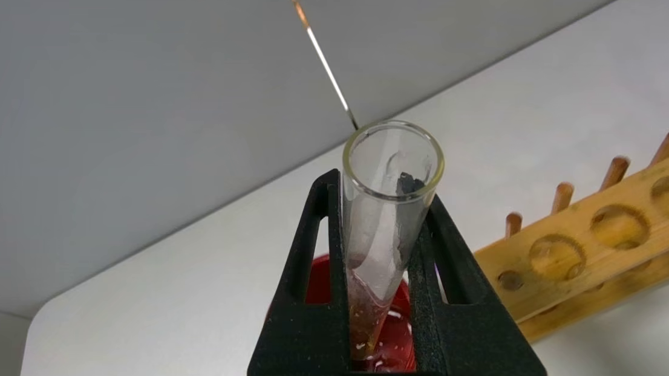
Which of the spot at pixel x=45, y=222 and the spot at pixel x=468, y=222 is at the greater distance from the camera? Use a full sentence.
Given the spot at pixel x=45, y=222 and the spot at pixel x=468, y=222, the farther one from the lens is the spot at pixel x=45, y=222.
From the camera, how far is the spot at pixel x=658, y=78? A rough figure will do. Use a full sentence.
From the viewpoint of this photo, the spot at pixel x=658, y=78 is 29cm away.
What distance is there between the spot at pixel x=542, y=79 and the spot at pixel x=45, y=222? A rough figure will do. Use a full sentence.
A string stretched from the spot at pixel x=542, y=79 to the spot at pixel x=45, y=222 would measure 44cm.
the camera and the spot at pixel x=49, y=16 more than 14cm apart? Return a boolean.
True
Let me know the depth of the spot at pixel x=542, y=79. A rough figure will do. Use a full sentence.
Seen from the camera, the spot at pixel x=542, y=79 lies at a depth of 33cm.
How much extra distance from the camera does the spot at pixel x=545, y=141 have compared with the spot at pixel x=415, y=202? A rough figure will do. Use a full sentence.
From the viewpoint, the spot at pixel x=545, y=141 is farther than the spot at pixel x=415, y=202 by approximately 21cm.
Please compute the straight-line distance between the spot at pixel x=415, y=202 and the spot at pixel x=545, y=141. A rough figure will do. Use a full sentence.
Measured point to point, the spot at pixel x=415, y=202 and the spot at pixel x=545, y=141 are 26cm apart.
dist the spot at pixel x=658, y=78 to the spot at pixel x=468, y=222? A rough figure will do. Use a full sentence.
The real-world distance between the spot at pixel x=658, y=78 and the spot at pixel x=468, y=222 is approximately 18cm.
